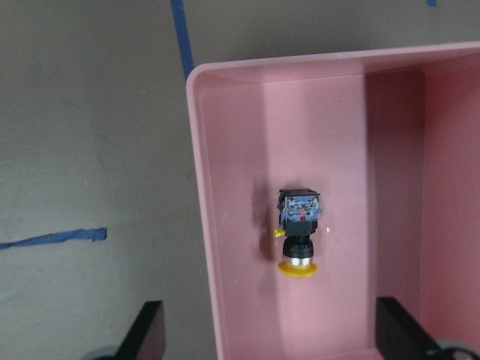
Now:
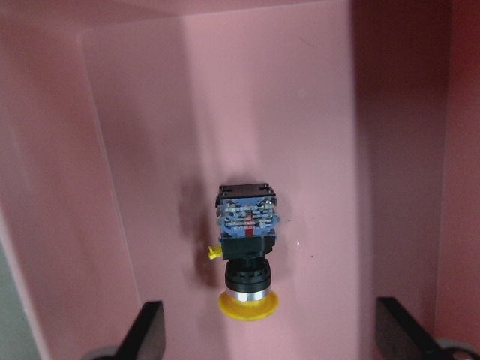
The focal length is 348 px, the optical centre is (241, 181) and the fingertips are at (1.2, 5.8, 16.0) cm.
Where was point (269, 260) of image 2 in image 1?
[312, 239]
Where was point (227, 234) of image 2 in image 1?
[289, 219]
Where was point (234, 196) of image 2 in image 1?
[294, 195]
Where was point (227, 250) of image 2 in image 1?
[288, 230]
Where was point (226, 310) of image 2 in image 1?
[284, 272]
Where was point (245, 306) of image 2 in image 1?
[297, 268]
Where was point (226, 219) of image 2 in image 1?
[288, 209]
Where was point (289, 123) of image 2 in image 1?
[325, 150]
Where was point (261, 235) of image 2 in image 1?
[310, 221]
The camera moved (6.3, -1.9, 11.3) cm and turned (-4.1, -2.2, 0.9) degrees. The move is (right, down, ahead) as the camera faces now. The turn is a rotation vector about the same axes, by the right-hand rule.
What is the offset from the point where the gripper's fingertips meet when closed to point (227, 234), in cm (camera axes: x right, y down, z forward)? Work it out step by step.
Match in image 1: (289, 219)
Lens distortion: small
With the camera's turn undone = (289, 219) rotated by (4.1, 2.2, -0.9) degrees = (303, 193)
Parallax in x = 303 − 227 = 76 px
Pixels from centre = 303 − 241 = 62 px
Depth = (focal length × move right − pixels from centre × move ahead) / parallax = (348 × 6.3 − 62 × 11.3) / 76 = (2192.4 − 700.6) / 76 = 1491.8 / 76 = 19.6 cm
Right of the camera = (x − centre x) × depth / focal length = (227 − 241) × 19.6 / 348 = -0.8 cm
Down from the camera = (y − centre y) × depth / focal length = (234 − 181) × 19.6 / 348 = 3.0 cm
Offset = (right, down, depth) − fingertips = (-0.8, 3.0, 19.6) − (1.2, 5.8, 16.0) = (-2.0, -2.8, 3.6) cm
Between the fingers? no
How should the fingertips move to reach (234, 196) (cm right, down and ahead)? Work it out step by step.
Match in image 1: (294, 195)
Lens distortion: small
With the camera's turn undone = (294, 195) rotated by (4.1, 2.2, -0.9) degrees = (308, 169)
Parallax in x = 308 − 234 = 74 px
Pixels from centre = 308 − 241 = 67 px
Depth = (focal length × move right − pixels from centre × move ahead) / parallax = (348 × 6.3 − 67 × 11.3) / 74 = (2192.4 − 757.1) / 74 = 1435.3 / 74 = 19.4 cm
Right of the camera = (x − centre x) × depth / focal length = (234 − 241) × 19.4 / 348 = -0.4 cm
Down from the camera = (y − centre y) × depth / focal length = (196 − 181) × 19.4 / 348 = 0.8 cm
Offset = (right, down, depth) − fingertips = (-0.4, 0.8, 19.4) − (1.2, 5.8, 16.0) = (-1.6, -5.0, 3.4) cm
Between the fingers? no
